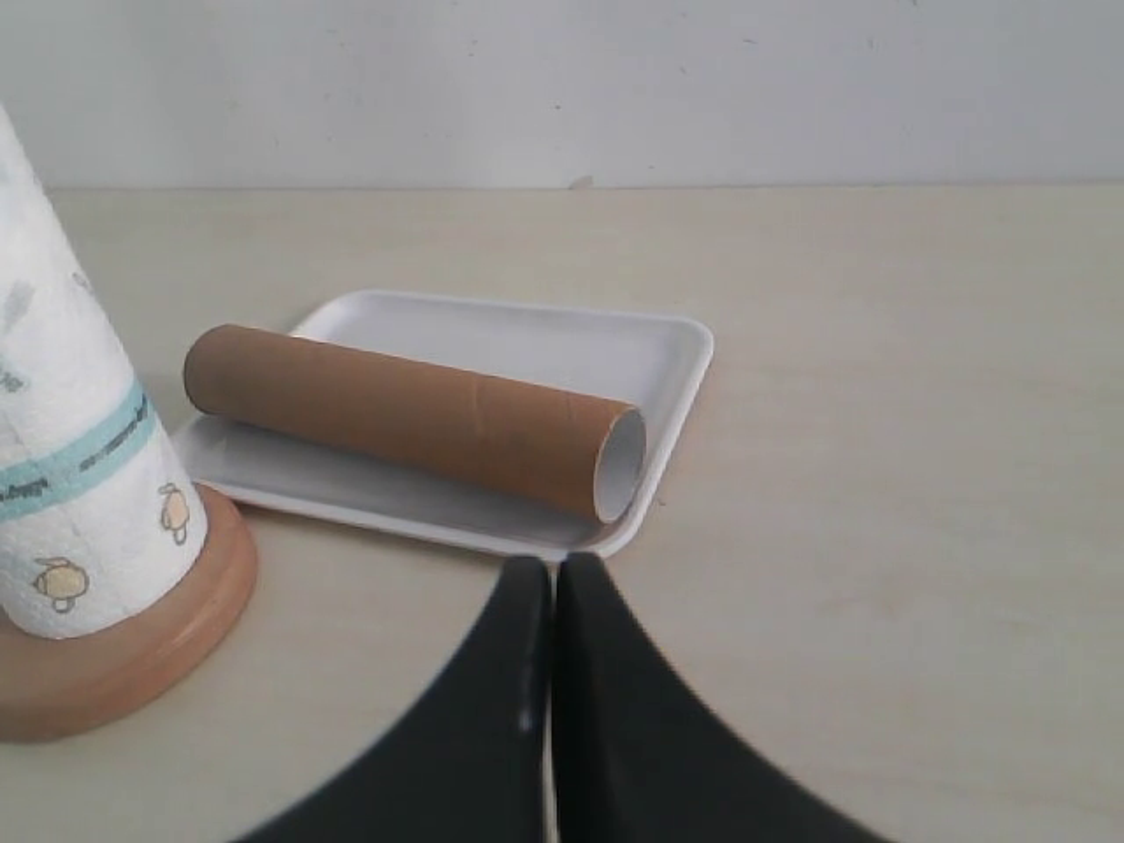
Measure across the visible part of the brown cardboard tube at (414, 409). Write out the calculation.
Real size ≈ 4.8 cm
Opposite edges: (400, 463), (427, 364)
Apparent size = √((427 − 400)² + (463 − 364)²) = 103 px
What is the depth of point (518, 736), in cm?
7.4
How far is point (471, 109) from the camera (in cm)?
70.3
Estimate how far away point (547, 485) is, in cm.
36.1
